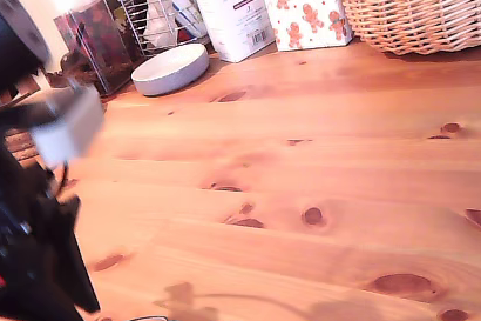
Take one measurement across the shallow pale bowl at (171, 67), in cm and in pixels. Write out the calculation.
True span ~ 12.3 cm
Edge pixels: (136, 88), (206, 53)
Apparent span = sqrt((206 - 136)**2 + (88 - 53)**2) = 78 px
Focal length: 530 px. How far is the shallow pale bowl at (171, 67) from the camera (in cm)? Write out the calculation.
Depth = focal length * true span / apparent span = 530 * 12.3 / 78 = 83.6 cm
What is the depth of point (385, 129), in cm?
50.9
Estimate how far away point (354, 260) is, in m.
0.377
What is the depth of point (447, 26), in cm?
55.3
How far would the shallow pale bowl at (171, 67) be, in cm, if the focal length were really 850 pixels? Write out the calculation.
Depth = focal length * true span / apparent span = 850 * 12.3 / 78 = 134.0 cm
